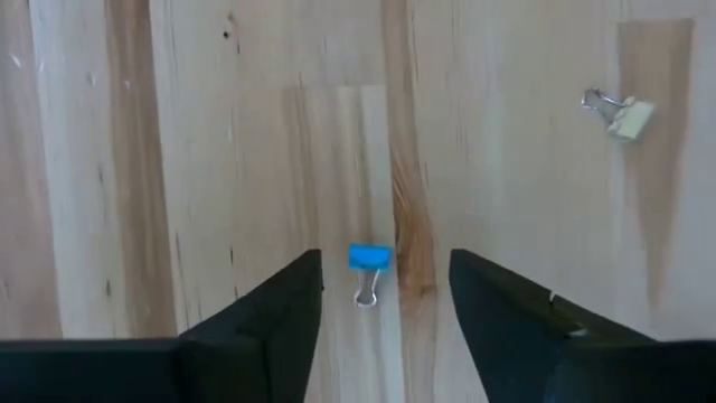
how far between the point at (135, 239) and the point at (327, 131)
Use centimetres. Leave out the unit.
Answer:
8.9
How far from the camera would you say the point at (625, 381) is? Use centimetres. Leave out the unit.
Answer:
4.7
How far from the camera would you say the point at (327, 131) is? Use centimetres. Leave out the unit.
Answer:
14.8
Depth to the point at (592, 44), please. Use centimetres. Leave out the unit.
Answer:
15.0
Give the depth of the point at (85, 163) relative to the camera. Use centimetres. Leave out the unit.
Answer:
14.4
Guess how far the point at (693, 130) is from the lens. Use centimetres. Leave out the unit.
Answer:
15.4
